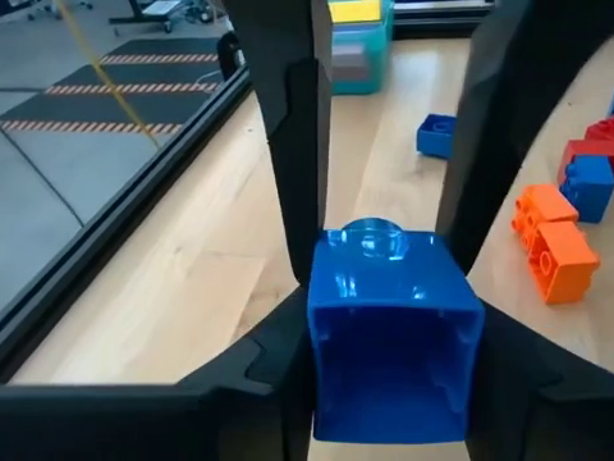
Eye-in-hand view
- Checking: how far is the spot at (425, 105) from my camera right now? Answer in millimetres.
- Maybe 404 mm.
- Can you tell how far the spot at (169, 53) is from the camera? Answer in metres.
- 3.317 m, roughly.
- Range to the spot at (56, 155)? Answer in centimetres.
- The depth is 231.3 cm.
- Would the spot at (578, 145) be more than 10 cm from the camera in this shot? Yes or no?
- yes
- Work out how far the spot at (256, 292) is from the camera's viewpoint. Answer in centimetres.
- I'd say 25.6 cm.
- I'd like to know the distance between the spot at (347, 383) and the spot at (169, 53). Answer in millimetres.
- Somewhere around 3682 mm.
